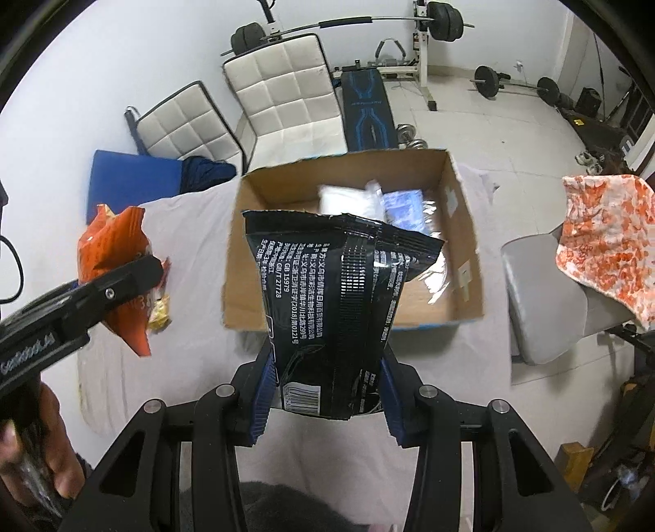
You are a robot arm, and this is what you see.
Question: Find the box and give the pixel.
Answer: (244, 286)

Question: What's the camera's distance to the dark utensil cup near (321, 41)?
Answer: No dark utensil cup in this image

